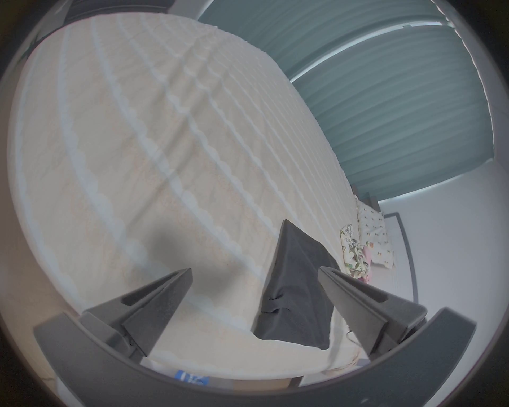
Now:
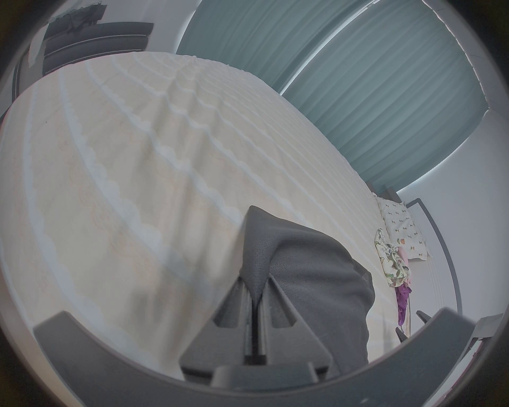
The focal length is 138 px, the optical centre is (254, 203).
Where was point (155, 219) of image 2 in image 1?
[156, 137]
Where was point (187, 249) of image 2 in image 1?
[173, 160]
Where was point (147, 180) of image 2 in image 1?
[157, 113]
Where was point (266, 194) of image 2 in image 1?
[241, 148]
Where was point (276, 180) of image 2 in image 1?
[254, 142]
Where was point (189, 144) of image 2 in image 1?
[192, 98]
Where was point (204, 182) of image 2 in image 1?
[196, 125]
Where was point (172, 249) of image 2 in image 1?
[163, 157]
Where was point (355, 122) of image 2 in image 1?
[356, 126]
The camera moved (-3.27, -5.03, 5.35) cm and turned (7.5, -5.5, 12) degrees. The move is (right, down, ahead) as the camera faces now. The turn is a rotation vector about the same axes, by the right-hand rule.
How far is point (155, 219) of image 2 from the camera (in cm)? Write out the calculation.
Same point in image 1: (156, 137)
Lens distortion: too large to triangulate
Depth: about 10.2 cm
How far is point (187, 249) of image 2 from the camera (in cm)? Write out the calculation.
Same point in image 1: (173, 160)
Lens distortion: too large to triangulate
Depth: about 10.6 cm
